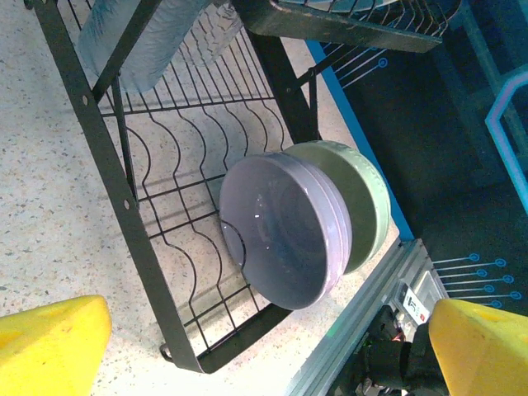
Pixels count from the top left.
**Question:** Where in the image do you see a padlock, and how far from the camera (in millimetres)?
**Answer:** I can't tell, because I don't see any padlock.

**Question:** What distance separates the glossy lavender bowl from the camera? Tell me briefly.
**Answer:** In camera coordinates, the glossy lavender bowl has a depth of 360 mm.

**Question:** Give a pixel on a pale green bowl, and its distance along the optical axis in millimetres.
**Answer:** (363, 198), 306 mm

